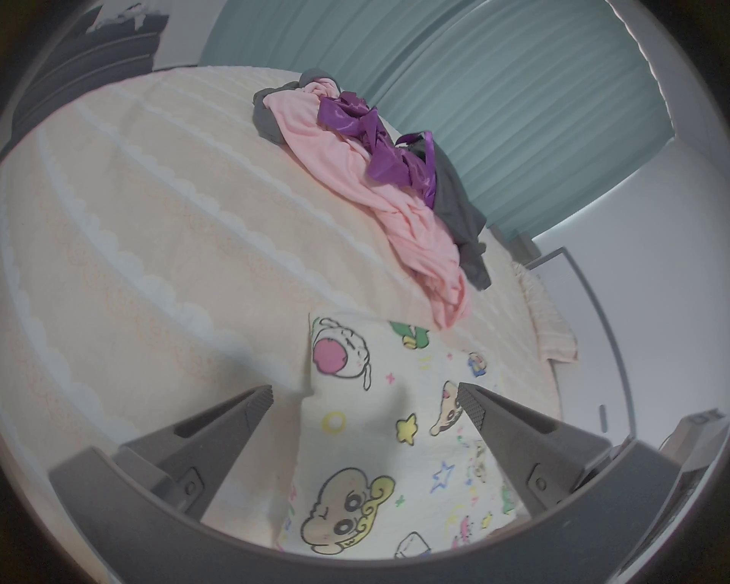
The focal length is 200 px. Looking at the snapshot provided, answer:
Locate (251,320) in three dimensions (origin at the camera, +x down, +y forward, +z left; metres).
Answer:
(0.018, 0.116, 0.073)

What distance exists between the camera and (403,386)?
121 mm

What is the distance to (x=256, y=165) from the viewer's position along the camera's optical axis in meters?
0.17

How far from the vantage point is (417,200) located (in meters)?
0.29

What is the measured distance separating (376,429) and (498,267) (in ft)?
2.96

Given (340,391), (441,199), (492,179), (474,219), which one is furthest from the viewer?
(492,179)

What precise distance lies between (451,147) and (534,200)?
836mm

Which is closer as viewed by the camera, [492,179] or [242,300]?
[242,300]

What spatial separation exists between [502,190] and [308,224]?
1.73 m

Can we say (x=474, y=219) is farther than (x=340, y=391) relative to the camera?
Yes

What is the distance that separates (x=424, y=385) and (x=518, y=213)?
6.293 ft

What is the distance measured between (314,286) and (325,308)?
0.067ft

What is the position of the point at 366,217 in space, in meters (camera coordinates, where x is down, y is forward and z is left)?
(-0.100, 0.253, -0.003)

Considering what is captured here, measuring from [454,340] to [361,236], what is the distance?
19.1cm

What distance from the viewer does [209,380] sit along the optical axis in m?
0.09

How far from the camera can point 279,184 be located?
182 millimetres

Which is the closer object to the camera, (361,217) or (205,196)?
(205,196)

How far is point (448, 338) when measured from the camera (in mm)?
251

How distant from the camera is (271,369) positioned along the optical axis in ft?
0.36

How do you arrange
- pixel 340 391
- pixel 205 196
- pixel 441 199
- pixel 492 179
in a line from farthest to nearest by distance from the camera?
pixel 492 179
pixel 441 199
pixel 205 196
pixel 340 391

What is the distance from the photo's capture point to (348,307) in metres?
0.17

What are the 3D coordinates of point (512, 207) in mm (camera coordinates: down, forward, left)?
(-711, 1325, -1233)

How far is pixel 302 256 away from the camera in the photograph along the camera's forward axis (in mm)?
163
